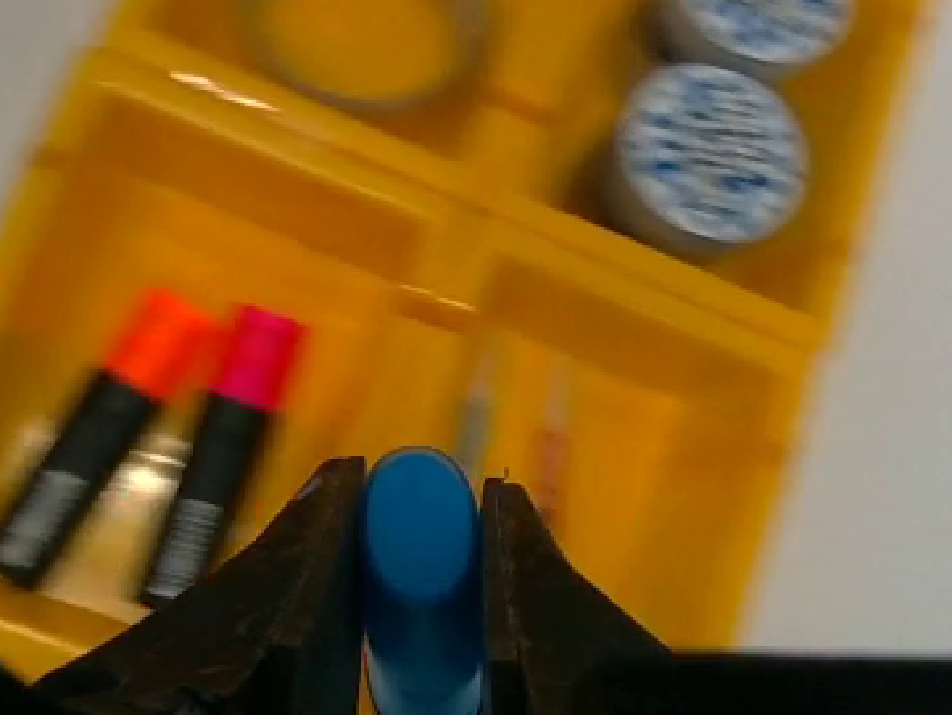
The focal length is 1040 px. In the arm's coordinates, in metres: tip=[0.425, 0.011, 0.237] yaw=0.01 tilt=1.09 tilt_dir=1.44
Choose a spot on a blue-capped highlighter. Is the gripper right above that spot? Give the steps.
Blue-capped highlighter: pixel (423, 602)
Going straight down, the gripper lands at: (424, 497)
Gap right in the image ≈ -0.007 m
Gap up in the image ≈ -0.015 m
Image right, in the arm's axes = (cos(yaw), sin(yaw)) = (cos(0.01), sin(0.01)) = (1.000, 0.010)
Image up, in the arm's axes = (-sin(yaw), cos(yaw)) = (-0.010, 1.000)
Move = gap right × image right + gap up × image up = -0.007 × (1.000, 0.010) + (-0.015) × (-0.010, 1.000) = (-0.007, -0.015) m
Target = tip + move = (0.425, 0.011) + (-0.007, -0.015) = (0.418, -0.004) m
Length of the move = √((-0.007)² + (-0.015)²) = 0.017 m
Lined up (within 0.02 m)? 0.017 < 0.02, so yes
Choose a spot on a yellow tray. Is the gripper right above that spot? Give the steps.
Yellow tray: pixel (423, 233)
Going straight down, the gripper lands at: (424, 497)
Gap right in the image ≈ 0.029 m
Gap up in the image ≈ 0.088 m
Image right, in the arm's axes = (cos(yaw), sin(yaw)) = (cos(0.01), sin(0.01)) = (1.000, 0.010)
Image up, in the arm's axes = (-sin(yaw), cos(yaw)) = (-0.010, 1.000)
Move = gap right × image right + gap up × image up = 0.029 × (1.000, 0.010) + 0.088 × (-0.010, 1.000) = (0.028, 0.088) m
Target = tip + move = (0.425, 0.011) + (0.028, 0.088) = (0.453, 0.099) m
Length of the move = √(0.028² + 0.088²) = 0.092 m
Lined up (within 0.02 m)? 0.092 ≥ 0.02, so no
